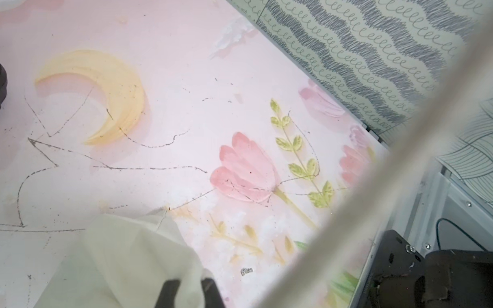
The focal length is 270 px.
Please report the distance between the lens and the spot at pixel column 32, row 244.
a) 2.7 in
b) 5.3 in
c) 10.2 in
d) 1.4 in
c

Which is farther from the spot the photo was taken from, the spot at pixel column 386, row 147 or the spot at pixel column 183, row 48?
a) the spot at pixel column 183, row 48
b) the spot at pixel column 386, row 147
b

Could you estimate how far the spot at pixel column 82, row 22 is from the camera?
a) 128.4 in
b) 15.2 in
c) 30.9 in
d) 63.0 in
b

How far away does the spot at pixel column 360, row 52 sit from the point where this was shot?
a) 44.5 in
b) 22.6 in
b

From the camera, how far is the spot at pixel column 339, row 179?
a) 19.7 in
b) 13.1 in
a

Find the distance between the spot at pixel column 166, row 8 and the spot at pixel column 82, row 22.
a) 1.3 in
b) 6.1 in
c) 2.2 in
d) 3.6 in
b

